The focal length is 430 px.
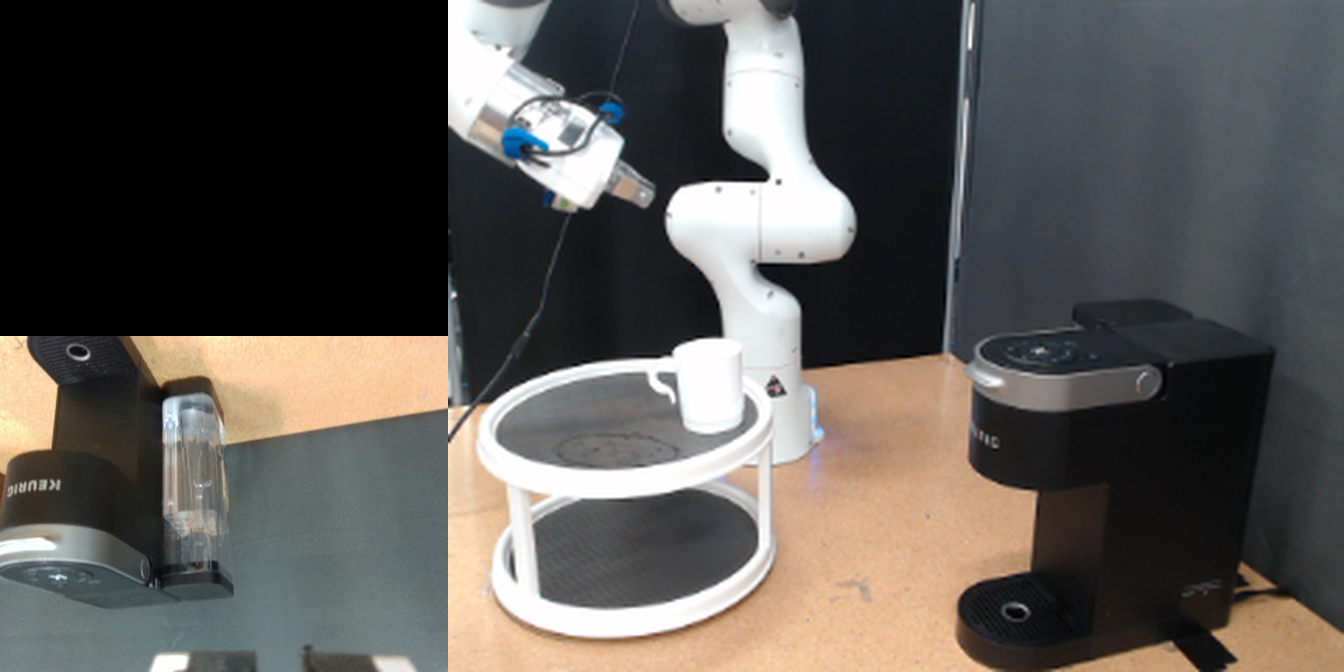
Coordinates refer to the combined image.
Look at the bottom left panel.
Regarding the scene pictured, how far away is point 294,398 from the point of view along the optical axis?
27.45 inches

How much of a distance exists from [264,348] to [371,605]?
41.9 centimetres

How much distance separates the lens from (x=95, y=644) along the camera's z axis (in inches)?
29.13

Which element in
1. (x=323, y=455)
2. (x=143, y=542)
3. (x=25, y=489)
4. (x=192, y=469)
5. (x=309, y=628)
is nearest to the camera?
(x=25, y=489)

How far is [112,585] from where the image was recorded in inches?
19.43

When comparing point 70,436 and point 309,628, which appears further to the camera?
point 309,628

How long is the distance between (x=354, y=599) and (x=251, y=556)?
181mm

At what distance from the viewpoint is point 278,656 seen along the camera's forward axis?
2.195ft

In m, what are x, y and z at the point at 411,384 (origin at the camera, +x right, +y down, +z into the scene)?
(0.283, -0.188, 0.681)

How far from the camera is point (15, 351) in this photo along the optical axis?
0.570 m

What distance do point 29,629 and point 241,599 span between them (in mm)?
392

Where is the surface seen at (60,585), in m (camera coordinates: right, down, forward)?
(-0.188, 0.091, 0.477)

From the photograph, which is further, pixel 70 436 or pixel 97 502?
pixel 70 436

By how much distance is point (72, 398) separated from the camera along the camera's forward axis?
580 mm

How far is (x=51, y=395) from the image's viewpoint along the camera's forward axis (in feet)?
2.166

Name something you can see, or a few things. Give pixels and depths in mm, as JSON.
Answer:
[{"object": "machine", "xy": [84, 476], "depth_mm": 423}]

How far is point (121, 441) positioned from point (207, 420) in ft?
0.486

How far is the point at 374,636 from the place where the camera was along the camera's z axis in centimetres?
65.4
